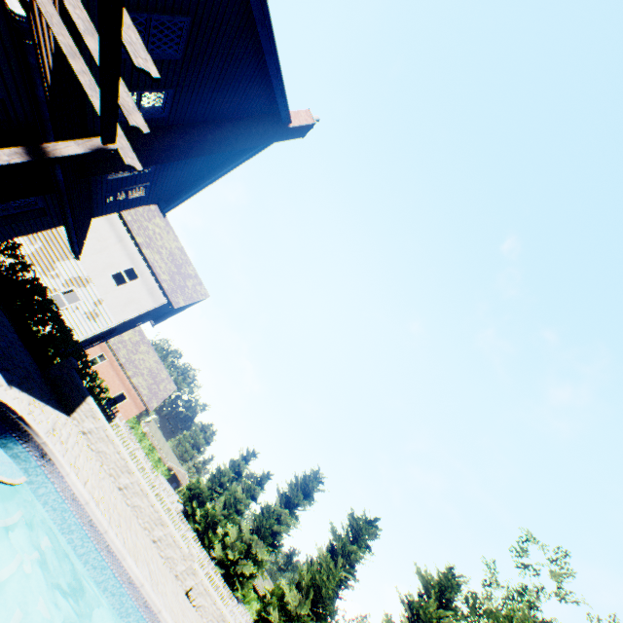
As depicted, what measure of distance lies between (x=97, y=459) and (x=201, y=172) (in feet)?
39.4

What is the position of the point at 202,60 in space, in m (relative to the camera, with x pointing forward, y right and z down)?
(7.67, -2.67, -6.17)

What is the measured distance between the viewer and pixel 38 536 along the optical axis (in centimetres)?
682

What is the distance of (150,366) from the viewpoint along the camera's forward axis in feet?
134

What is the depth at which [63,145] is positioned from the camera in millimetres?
3682

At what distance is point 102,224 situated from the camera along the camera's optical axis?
20.2 m

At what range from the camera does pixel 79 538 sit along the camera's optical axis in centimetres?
718

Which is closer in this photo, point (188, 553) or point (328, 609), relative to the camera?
point (188, 553)

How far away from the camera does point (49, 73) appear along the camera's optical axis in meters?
4.91

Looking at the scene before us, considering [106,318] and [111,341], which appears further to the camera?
[111,341]

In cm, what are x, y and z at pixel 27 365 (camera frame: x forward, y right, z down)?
(969, -882, 168)

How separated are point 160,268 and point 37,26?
63.2 feet

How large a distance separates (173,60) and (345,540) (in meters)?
28.9

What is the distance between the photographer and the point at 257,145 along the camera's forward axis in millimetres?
12086

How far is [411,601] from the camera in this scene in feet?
63.1

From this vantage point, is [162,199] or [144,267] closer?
[162,199]

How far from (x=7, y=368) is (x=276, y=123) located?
36.5ft

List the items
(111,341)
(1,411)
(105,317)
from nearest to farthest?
1. (1,411)
2. (105,317)
3. (111,341)

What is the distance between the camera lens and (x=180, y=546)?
1248 cm

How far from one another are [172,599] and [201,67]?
15.4 meters

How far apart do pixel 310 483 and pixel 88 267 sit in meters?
28.1

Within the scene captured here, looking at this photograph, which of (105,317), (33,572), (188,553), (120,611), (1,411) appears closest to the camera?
(1,411)

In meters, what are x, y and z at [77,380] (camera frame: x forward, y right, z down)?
(11.48, -8.63, 2.53)
